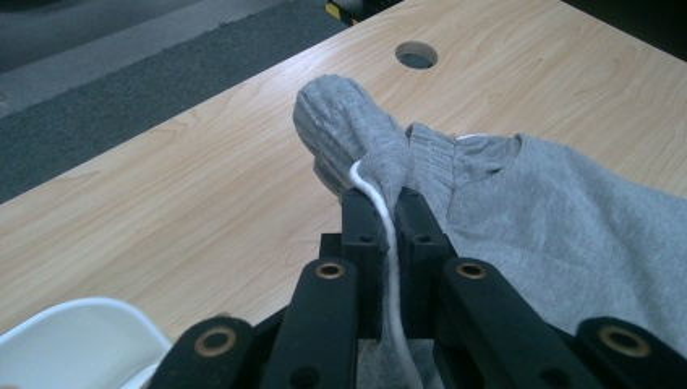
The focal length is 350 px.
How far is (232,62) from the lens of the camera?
4.092 ft

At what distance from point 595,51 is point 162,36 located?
138.3 centimetres

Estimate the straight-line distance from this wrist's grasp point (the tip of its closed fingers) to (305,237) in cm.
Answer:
16.9

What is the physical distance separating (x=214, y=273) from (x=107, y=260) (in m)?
0.08

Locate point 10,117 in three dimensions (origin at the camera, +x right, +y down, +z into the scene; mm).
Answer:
(-1020, -235, 1068)

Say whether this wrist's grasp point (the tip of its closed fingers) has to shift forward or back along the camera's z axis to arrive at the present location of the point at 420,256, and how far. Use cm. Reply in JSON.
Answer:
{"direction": "back", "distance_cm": 3.4}

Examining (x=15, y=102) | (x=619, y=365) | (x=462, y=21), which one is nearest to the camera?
(x=619, y=365)

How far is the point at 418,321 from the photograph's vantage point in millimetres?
82

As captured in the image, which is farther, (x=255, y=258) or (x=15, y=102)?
(x=15, y=102)

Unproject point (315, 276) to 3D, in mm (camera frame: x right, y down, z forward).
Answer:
(-6, 16, 70)

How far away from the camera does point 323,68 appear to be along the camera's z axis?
1.241ft

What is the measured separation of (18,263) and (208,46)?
122.1 cm

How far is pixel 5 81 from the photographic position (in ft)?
3.75

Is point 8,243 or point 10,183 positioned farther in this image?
point 10,183

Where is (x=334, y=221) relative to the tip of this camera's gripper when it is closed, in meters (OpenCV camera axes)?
(-0.018, 0.014, 0.171)

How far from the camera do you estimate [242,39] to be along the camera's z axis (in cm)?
131.7

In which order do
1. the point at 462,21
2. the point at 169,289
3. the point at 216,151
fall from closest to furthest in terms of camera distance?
the point at 169,289 < the point at 216,151 < the point at 462,21

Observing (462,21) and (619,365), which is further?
(462,21)

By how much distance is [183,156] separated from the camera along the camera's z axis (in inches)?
12.15

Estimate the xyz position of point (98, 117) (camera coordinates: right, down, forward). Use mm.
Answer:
(-768, -240, 1086)

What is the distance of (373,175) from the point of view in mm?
115

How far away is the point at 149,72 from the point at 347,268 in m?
1.38

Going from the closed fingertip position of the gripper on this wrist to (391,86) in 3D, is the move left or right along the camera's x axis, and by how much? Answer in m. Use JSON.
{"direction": "right", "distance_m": 0.040}

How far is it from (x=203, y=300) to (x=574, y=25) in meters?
0.54

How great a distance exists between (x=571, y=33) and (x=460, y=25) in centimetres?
14.1

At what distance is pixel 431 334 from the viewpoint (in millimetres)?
82

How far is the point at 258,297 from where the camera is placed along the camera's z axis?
0.818 feet
